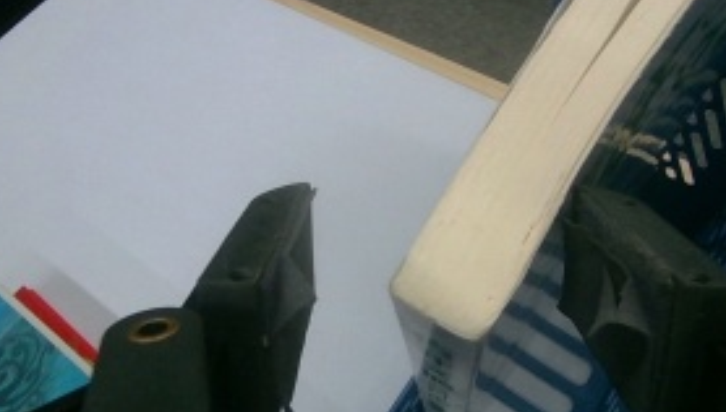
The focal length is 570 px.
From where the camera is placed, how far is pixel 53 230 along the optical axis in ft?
1.378

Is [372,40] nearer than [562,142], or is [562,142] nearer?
[562,142]

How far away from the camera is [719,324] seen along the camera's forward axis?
2.67 inches

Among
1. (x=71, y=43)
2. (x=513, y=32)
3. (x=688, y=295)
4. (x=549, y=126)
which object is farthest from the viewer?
(x=513, y=32)

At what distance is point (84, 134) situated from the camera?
0.456 m

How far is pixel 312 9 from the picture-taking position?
503 mm

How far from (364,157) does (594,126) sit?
0.327m

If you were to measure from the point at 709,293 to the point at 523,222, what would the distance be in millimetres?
25

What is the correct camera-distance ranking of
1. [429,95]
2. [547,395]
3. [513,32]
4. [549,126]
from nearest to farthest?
1. [549,126]
2. [547,395]
3. [429,95]
4. [513,32]

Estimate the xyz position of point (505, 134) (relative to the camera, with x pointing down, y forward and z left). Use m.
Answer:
(-0.011, 0.088, -0.022)

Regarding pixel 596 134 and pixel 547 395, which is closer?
pixel 596 134

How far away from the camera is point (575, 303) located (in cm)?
9.4

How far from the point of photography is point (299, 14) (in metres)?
0.481

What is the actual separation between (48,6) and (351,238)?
0.377 metres

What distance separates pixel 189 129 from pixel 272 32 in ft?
0.359

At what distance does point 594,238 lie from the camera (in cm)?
8.7

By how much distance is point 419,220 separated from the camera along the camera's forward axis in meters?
0.384

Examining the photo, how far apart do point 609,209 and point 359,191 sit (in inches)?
12.43

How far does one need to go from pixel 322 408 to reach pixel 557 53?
11.52 inches

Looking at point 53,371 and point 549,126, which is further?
point 53,371

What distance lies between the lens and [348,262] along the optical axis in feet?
1.240

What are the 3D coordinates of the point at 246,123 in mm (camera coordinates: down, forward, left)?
(-63, 438, 88)

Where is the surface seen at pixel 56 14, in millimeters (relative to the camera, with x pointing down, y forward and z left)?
(-175, 521, 279)
